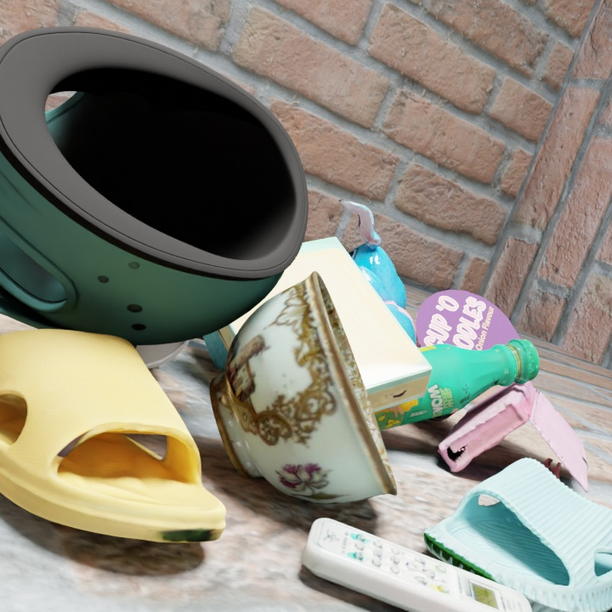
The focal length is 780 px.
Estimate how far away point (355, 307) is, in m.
0.668
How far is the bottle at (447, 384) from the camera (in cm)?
74.7
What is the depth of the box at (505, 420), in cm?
81.7
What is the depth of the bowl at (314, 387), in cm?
52.7
